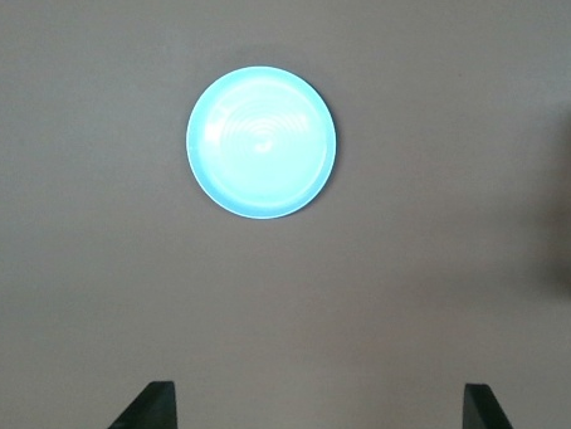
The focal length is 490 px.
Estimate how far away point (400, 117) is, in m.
0.608
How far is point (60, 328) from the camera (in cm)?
65.9
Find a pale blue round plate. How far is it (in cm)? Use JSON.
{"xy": [260, 132], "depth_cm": 60.6}
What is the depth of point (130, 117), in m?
0.616
